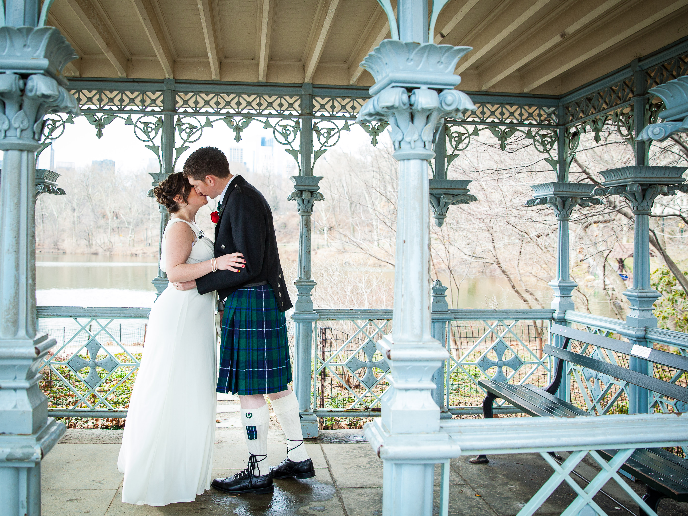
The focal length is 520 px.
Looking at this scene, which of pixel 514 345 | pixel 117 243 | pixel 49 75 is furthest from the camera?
pixel 117 243

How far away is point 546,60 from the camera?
487cm

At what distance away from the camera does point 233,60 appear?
16.5 feet

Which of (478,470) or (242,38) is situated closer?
(478,470)

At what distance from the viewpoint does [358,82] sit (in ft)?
16.9

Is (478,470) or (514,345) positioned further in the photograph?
(514,345)

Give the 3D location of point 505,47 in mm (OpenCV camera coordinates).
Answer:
(1427, -1854, 4598)

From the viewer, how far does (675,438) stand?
2.13 meters

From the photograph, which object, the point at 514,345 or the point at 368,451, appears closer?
the point at 368,451

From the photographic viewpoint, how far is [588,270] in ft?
43.6

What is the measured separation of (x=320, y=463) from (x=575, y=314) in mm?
2934

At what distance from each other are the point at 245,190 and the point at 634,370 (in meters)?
3.48

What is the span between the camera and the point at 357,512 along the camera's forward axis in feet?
9.80

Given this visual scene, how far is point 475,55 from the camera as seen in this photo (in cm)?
457

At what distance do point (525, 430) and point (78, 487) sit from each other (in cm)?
277

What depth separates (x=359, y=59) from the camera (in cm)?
471

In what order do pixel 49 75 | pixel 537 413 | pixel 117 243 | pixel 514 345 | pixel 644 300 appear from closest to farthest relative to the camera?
pixel 49 75, pixel 537 413, pixel 644 300, pixel 514 345, pixel 117 243

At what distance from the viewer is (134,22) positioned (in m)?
4.21

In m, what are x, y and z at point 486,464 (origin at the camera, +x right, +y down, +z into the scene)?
(1.05, 1.52, 3.82)

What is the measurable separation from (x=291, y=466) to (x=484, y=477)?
1.36 metres

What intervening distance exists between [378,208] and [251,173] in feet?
18.7

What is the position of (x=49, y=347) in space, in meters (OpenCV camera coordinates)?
(-1.23, 0.38, 2.23)

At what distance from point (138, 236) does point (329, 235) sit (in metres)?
5.68
